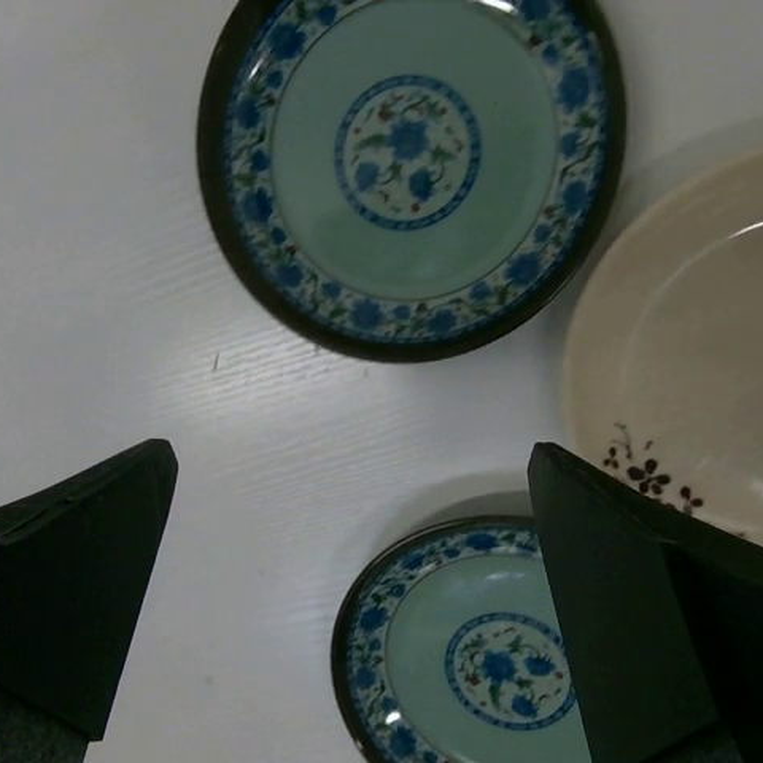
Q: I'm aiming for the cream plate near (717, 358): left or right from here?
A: Right, that's it.
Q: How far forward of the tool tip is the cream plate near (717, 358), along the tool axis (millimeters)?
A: I'd say 59 mm.
